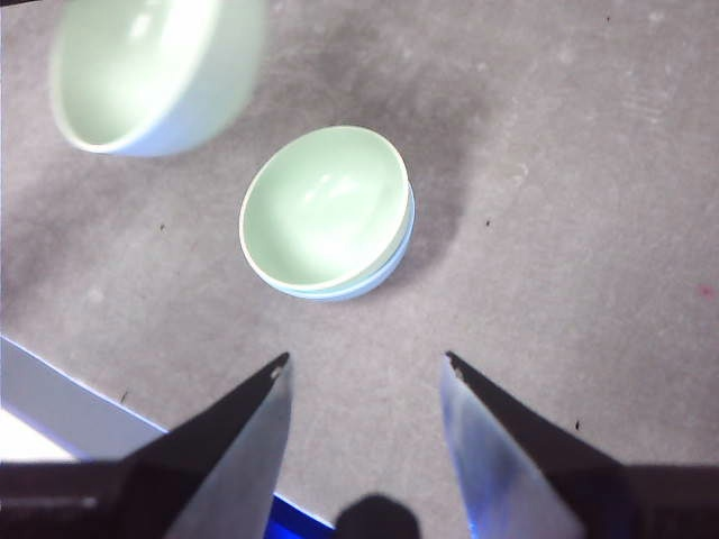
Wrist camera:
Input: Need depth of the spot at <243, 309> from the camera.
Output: 16.8 inches
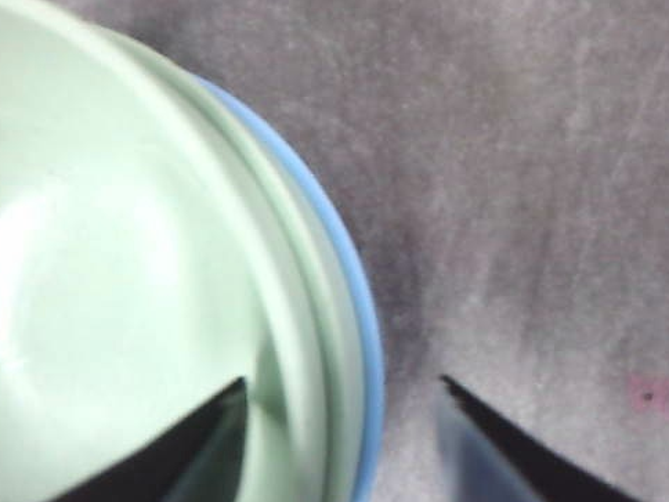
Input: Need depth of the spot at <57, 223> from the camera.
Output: 6.0 inches
